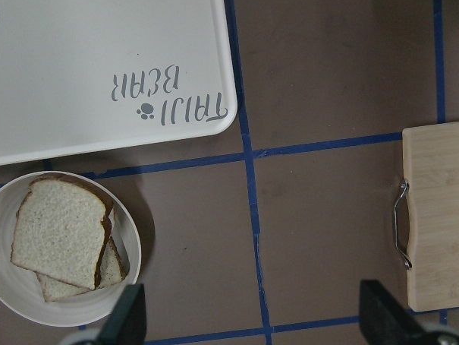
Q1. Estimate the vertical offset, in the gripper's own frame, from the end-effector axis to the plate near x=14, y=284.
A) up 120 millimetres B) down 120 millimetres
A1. B

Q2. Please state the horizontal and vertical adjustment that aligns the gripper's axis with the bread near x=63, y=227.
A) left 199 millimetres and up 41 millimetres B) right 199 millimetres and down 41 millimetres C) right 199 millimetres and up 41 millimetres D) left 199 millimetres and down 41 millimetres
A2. D

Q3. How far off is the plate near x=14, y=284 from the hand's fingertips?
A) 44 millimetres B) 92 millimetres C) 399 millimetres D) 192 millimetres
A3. C

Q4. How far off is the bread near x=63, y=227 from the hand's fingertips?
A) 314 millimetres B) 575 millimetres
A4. A

